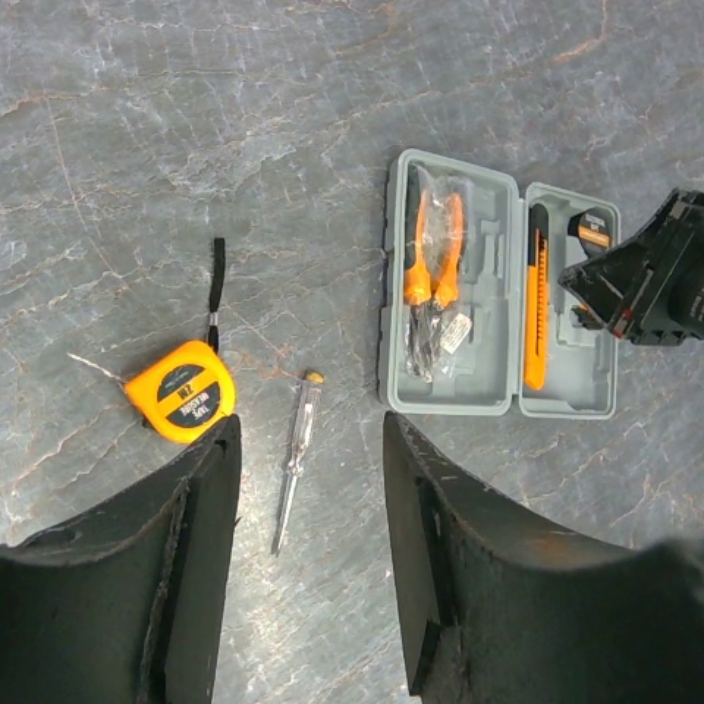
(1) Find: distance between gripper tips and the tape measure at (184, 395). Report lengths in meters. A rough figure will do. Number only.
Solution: 0.23
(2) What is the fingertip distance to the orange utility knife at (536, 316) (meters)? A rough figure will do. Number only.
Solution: 0.39
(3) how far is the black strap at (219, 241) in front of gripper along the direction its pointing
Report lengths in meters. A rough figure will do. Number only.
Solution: 0.23
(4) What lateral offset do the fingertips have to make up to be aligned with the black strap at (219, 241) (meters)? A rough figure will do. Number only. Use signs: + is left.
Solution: 0.06
